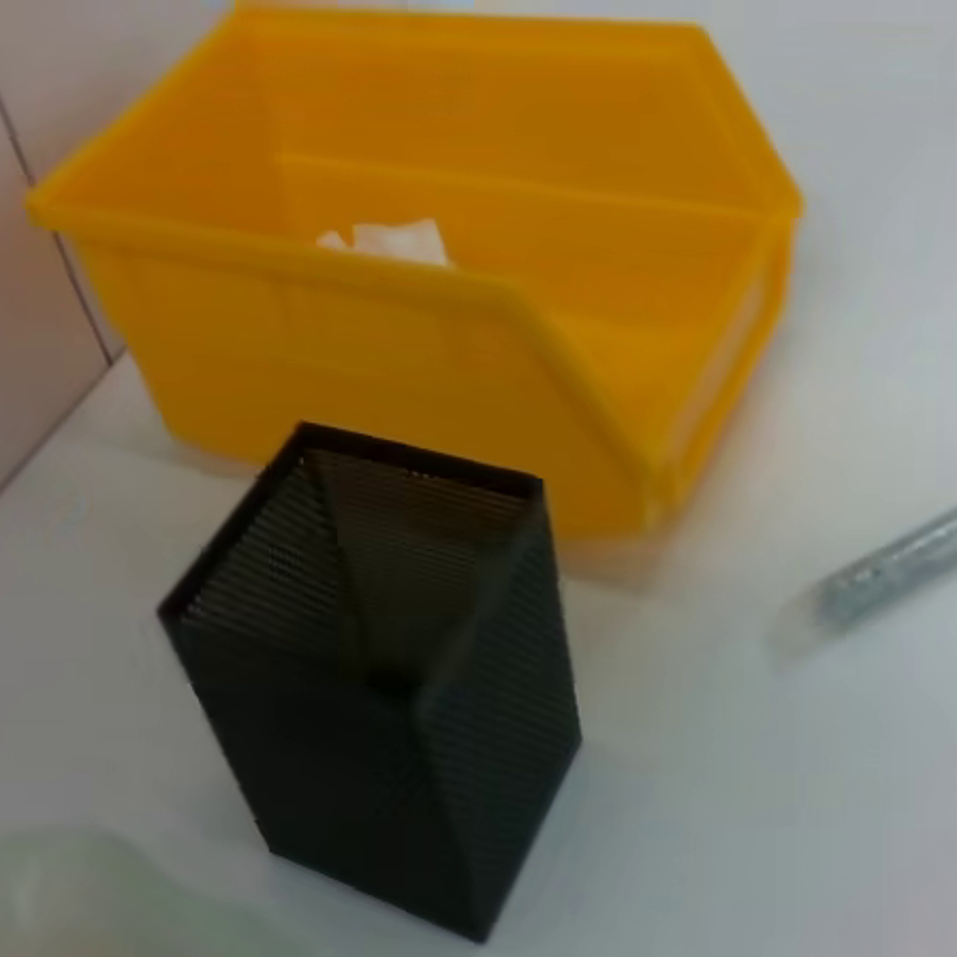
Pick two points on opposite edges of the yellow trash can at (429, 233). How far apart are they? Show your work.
Actual span ~ 24.0 cm
Opposite edges: (84, 149), (776, 318)
Apparent span = sqrt((776 - 84)**2 + (318 - 149)**2) = 712 px
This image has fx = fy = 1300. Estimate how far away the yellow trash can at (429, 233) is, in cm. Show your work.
Distance = focal length * actual span / apparent span = 1300 * 24.0 / 712 = 43.8 cm
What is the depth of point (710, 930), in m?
0.336
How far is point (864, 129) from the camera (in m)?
0.562
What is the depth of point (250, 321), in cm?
42.0
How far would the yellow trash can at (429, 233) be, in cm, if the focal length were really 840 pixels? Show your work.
Distance = focal length * actual span / apparent span = 840 * 24.0 / 712 = 28.3 cm
